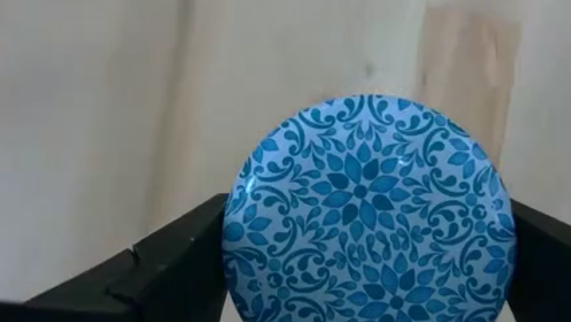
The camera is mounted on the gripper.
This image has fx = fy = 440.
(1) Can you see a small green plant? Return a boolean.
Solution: False
